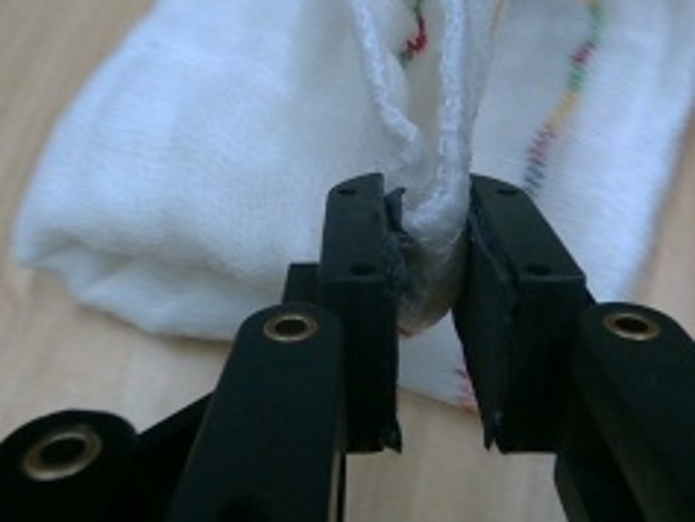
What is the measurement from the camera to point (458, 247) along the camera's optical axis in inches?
3.82

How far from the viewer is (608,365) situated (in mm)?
67

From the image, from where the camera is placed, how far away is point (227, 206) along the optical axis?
0.415ft

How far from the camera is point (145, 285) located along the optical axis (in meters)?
0.15

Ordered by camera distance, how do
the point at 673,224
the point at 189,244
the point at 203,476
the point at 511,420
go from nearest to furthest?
the point at 203,476 < the point at 511,420 < the point at 189,244 < the point at 673,224

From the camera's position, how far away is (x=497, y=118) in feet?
0.56

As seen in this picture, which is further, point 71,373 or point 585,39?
point 585,39

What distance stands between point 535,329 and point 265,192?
6.4cm

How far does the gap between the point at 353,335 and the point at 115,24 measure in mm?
164

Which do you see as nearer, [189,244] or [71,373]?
[189,244]

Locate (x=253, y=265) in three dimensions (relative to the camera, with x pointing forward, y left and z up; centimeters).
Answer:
(12.5, 1.8, -0.1)

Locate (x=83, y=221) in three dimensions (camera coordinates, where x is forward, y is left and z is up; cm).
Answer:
(14.4, 5.8, 0.9)

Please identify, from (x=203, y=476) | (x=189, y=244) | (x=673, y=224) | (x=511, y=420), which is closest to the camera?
(x=203, y=476)

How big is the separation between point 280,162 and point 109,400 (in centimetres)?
7.2

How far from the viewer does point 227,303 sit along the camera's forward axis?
141mm

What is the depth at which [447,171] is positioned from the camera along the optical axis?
95mm

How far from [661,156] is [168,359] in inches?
5.27

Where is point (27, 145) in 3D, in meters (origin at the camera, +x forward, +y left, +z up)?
(0.185, 0.091, 0.033)

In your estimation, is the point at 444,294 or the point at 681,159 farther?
the point at 681,159

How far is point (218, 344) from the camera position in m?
0.15

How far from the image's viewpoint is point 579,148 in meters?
0.16

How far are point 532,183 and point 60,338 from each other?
124 millimetres
